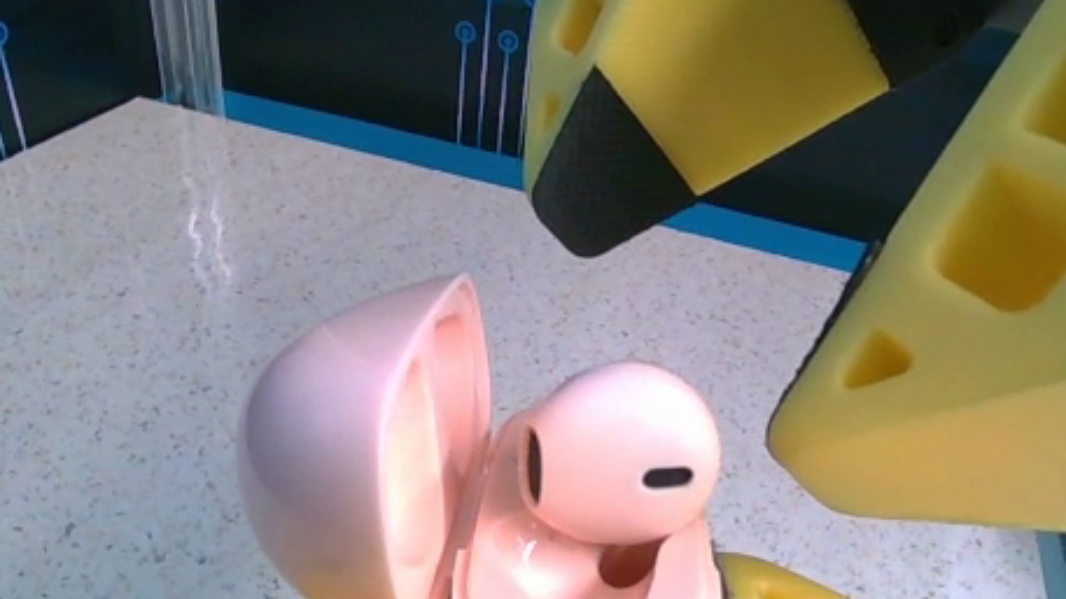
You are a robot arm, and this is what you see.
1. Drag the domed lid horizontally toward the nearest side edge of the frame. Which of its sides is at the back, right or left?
Right.
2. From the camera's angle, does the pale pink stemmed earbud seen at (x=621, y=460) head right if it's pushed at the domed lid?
No.
